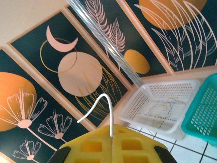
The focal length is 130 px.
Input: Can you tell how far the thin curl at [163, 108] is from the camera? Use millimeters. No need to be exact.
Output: 677 mm
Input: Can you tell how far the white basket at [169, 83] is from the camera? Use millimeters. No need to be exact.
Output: 635 mm
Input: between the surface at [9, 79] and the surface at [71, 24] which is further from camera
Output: the surface at [71, 24]
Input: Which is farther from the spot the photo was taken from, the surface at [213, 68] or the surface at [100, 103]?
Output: the surface at [100, 103]
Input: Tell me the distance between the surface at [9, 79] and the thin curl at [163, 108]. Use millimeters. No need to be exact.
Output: 745 mm
